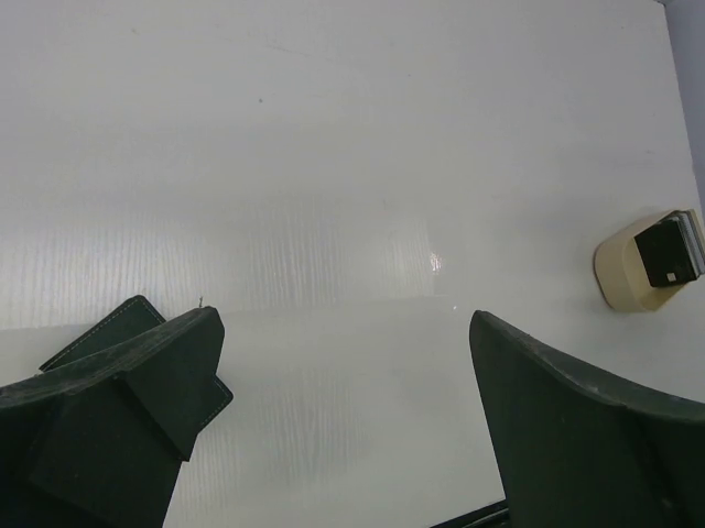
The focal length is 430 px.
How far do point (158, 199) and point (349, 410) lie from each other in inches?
9.46

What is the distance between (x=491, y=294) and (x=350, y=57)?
0.293 m

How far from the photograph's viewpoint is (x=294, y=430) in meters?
0.361

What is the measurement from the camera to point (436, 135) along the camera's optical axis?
47.7 centimetres

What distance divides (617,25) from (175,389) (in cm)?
83.8

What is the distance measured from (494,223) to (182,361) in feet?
1.428

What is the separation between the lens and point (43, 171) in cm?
31.2

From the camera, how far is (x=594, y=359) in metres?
0.537

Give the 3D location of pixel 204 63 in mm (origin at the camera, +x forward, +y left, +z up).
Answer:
(379, 130, 175)

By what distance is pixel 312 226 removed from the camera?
1.297ft

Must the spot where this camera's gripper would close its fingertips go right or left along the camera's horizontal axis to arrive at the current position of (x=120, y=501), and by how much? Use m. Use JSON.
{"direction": "left", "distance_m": 0.044}

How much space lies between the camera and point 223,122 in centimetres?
37.5

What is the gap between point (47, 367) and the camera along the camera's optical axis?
0.955 feet

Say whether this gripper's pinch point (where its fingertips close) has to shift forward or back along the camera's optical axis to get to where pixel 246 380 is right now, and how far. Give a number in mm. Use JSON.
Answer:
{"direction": "forward", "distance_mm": 200}

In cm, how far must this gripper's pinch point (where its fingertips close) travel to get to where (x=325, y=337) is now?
24.1

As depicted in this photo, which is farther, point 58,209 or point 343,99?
point 343,99

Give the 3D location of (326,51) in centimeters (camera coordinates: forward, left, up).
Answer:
(43.6, 2.6, 21.4)

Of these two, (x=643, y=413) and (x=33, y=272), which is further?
(x=33, y=272)

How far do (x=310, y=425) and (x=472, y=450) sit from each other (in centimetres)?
18.1

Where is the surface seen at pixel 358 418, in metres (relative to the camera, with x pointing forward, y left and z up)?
(0.387, -0.005, -0.140)

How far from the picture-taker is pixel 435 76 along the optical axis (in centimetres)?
49.1

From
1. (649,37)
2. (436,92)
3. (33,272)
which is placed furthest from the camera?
(649,37)

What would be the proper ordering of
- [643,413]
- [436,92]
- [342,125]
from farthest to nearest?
[436,92] > [342,125] > [643,413]

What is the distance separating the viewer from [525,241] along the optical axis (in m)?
0.513

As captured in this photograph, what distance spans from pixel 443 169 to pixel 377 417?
0.267 metres

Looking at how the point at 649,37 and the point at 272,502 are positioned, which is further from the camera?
the point at 649,37

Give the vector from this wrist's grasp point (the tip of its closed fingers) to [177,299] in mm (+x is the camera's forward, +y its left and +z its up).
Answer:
(188, 132, -12)
